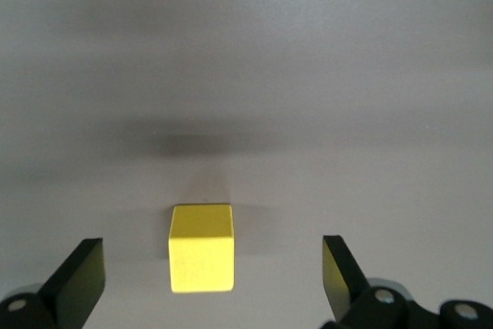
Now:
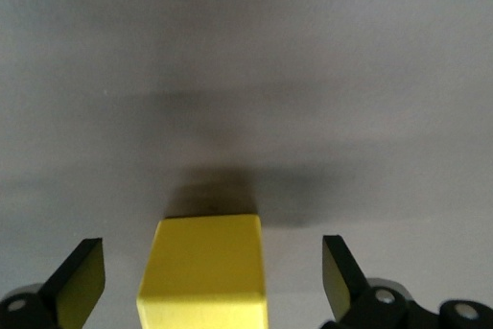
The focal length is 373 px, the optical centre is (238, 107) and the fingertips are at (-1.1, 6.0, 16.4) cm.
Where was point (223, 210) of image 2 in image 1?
[211, 201]
